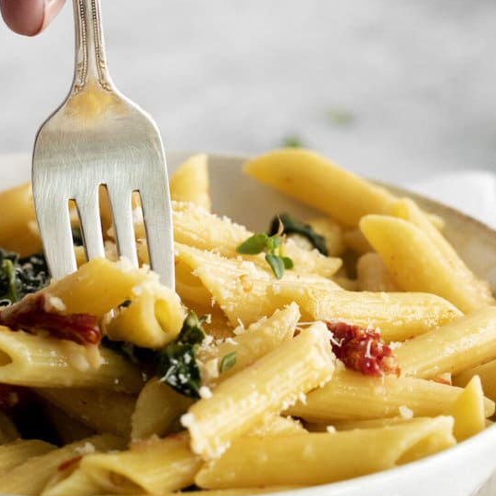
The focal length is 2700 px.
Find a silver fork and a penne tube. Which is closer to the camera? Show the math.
Silver fork: pixel (93, 95), depth ~ 59.0 cm
Penne tube: pixel (322, 453), depth ~ 52.0 cm
Comparison: 52.0 < 59.0
Closer to the camera: penne tube
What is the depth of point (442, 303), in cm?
58.2
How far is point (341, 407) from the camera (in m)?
0.544
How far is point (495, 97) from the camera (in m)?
0.876
